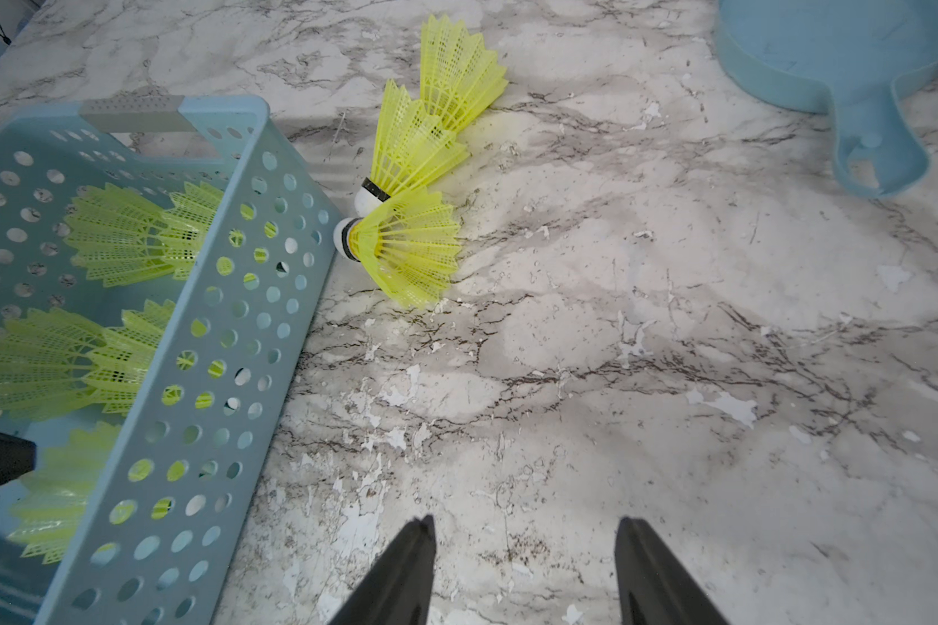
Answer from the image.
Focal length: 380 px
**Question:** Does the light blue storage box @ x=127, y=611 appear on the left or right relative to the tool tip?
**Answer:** left

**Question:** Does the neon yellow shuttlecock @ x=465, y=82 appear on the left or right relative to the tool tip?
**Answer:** left

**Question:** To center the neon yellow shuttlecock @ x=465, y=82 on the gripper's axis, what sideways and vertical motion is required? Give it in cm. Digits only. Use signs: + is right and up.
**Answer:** (-3, 11)

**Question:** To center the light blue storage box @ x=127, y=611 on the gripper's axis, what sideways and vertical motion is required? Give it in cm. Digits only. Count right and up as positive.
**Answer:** (-16, -8)

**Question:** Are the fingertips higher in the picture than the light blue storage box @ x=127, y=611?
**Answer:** yes

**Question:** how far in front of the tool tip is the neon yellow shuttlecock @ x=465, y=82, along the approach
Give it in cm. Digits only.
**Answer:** 22

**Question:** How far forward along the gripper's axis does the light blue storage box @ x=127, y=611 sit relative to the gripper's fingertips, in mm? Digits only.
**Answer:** 26

